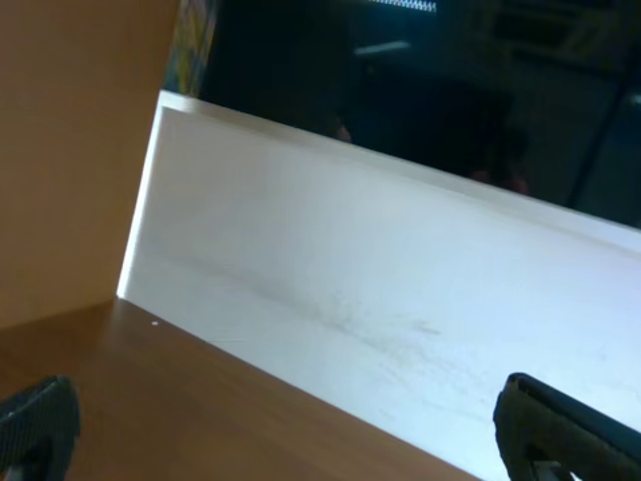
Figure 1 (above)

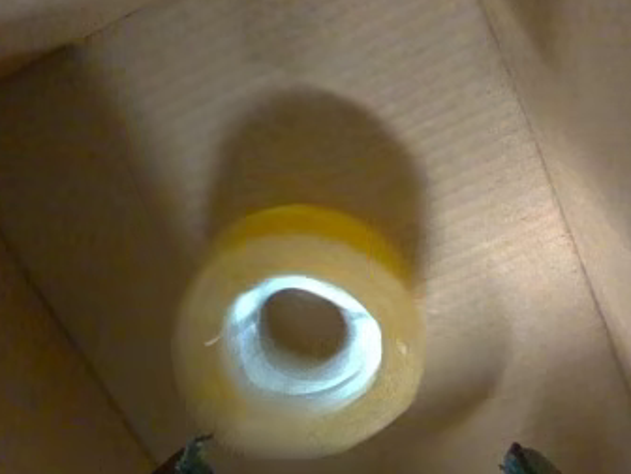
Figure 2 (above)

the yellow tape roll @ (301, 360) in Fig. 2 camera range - 16.0cm
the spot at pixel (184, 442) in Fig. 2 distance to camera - 17.1cm
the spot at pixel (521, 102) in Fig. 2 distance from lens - 14.1cm
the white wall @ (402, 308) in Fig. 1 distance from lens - 63.6cm
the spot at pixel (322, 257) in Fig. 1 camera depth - 66.7cm
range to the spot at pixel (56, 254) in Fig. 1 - 62.4cm
